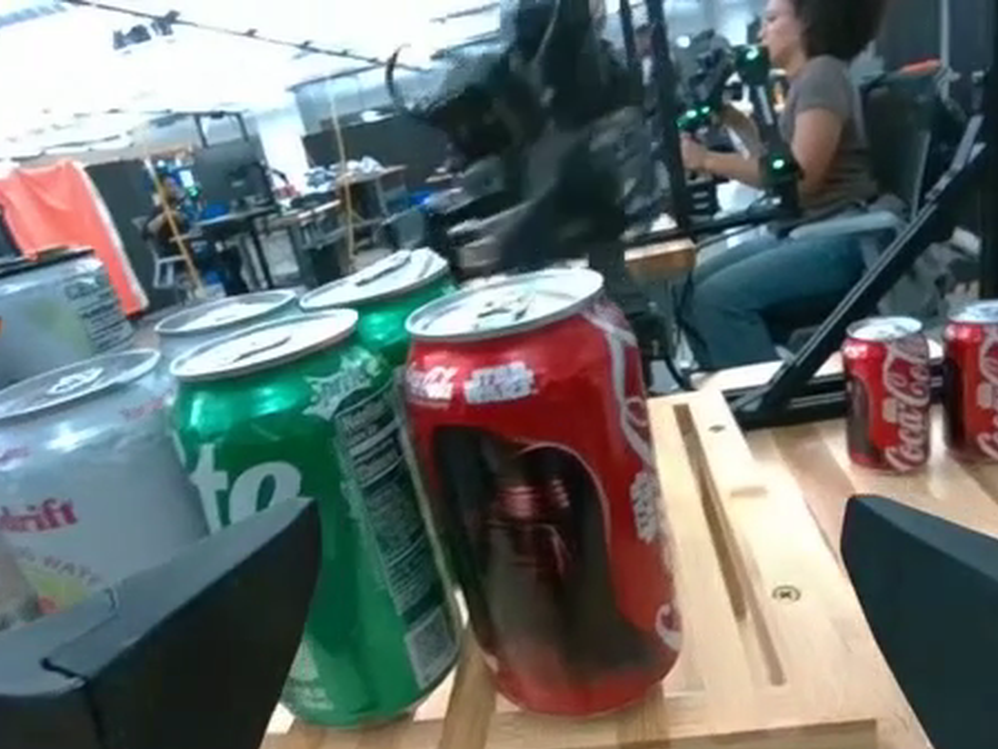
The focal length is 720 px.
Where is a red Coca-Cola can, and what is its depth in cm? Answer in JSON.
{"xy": [990, 356], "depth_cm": 55.6}
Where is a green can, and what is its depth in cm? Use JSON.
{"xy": [287, 423], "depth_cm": 18.3}
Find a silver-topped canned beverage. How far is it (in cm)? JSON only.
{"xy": [81, 478], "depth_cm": 19.5}
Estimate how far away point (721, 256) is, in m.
1.888
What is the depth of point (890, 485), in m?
0.597
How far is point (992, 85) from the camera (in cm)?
59.9
